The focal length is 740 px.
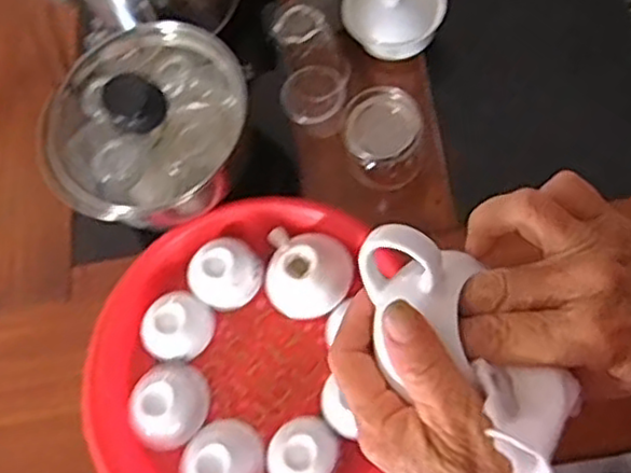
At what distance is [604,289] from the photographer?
0.290 metres

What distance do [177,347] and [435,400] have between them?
13.37 inches

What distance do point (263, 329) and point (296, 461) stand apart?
0.354 feet

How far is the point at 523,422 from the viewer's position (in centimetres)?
28.5

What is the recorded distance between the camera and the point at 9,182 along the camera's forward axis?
0.702m

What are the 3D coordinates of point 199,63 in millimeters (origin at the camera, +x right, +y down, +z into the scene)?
(-93, -143, 612)

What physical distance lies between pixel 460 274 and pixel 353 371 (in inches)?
2.46

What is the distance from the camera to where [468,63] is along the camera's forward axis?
2.290 ft

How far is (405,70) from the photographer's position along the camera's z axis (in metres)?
0.672

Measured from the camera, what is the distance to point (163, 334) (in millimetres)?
594

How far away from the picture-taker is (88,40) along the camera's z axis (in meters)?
0.747

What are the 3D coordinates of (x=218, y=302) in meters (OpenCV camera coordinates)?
(-0.074, 0.050, 0.605)

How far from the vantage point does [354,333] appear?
1.095 feet

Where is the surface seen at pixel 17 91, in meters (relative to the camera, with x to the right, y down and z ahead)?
(-0.280, -0.141, 0.737)

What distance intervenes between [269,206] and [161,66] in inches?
5.73

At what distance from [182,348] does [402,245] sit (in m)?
0.332

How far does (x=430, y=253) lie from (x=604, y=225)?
0.265 feet

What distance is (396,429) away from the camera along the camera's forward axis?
0.998 feet
